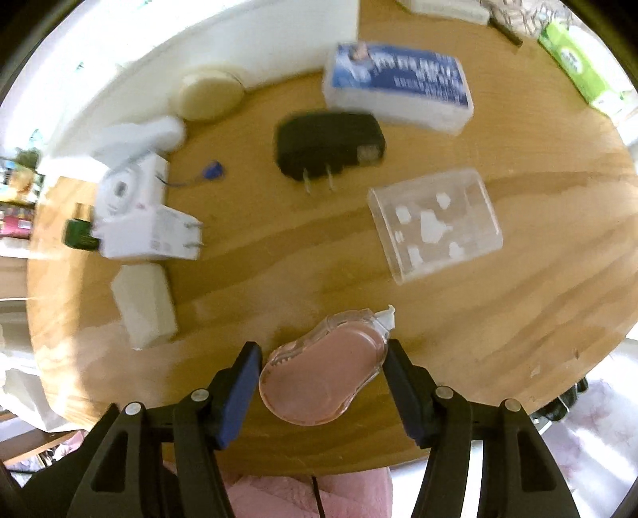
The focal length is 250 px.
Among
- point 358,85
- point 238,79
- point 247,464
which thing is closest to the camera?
point 358,85

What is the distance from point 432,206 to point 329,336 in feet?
0.337

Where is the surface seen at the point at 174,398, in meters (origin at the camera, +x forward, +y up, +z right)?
(0.166, -0.101, -0.128)

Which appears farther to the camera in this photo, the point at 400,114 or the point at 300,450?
the point at 300,450

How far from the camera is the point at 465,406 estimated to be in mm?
63

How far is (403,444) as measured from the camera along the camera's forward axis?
14.1 cm

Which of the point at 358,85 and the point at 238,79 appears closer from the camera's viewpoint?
the point at 358,85

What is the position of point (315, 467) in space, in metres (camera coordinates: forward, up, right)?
(0.149, -0.142, -0.005)

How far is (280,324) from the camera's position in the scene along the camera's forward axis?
0.152 metres

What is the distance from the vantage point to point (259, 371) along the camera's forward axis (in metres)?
0.113

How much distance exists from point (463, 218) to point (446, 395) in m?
0.114

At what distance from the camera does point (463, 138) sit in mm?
135

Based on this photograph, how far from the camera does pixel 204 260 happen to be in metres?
0.160

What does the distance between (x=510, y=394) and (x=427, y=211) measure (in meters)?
0.150

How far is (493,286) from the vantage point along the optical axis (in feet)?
0.439

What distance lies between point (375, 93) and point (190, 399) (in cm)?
17.7

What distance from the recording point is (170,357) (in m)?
0.165

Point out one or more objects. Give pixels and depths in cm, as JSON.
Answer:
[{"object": "pink correction-tape dispenser", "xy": [325, 379], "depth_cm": 10.8}, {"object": "blue-labelled box", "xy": [399, 90], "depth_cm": 10.8}]
